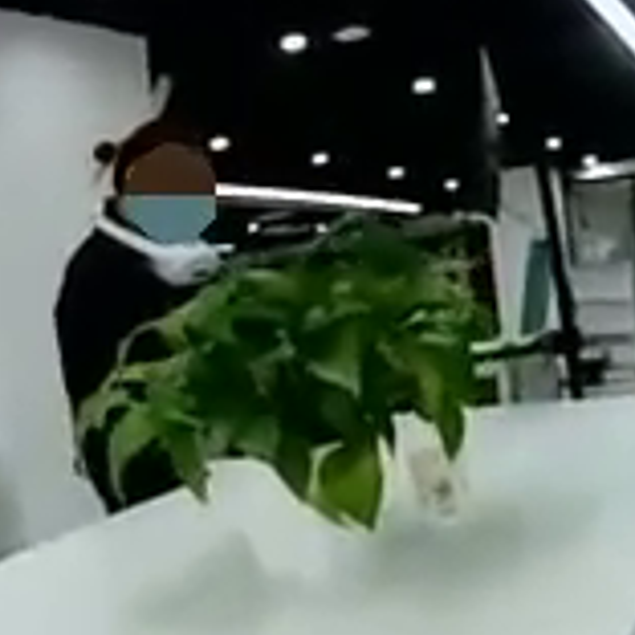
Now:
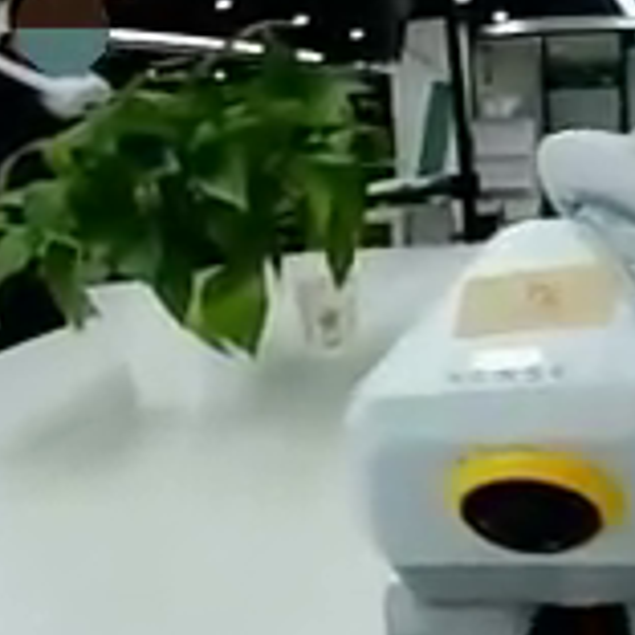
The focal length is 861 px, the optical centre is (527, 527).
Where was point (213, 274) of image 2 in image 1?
[330, 451]
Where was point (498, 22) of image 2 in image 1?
[588, 166]
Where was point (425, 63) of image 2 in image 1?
[520, 218]
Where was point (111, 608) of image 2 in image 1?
out of view
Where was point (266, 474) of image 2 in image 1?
out of view
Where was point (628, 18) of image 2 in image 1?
out of view
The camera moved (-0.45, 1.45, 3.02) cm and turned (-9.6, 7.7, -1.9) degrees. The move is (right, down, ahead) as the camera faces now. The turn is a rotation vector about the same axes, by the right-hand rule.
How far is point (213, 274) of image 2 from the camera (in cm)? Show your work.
Match in image 1: (330, 451)
Lens distortion: too large to triangulate
Depth by eye ≈ 63.3 cm
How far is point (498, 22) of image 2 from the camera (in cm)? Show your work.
Match in image 1: (588, 166)
Lens distortion: too large to triangulate
Depth by eye ≈ 490.6 cm
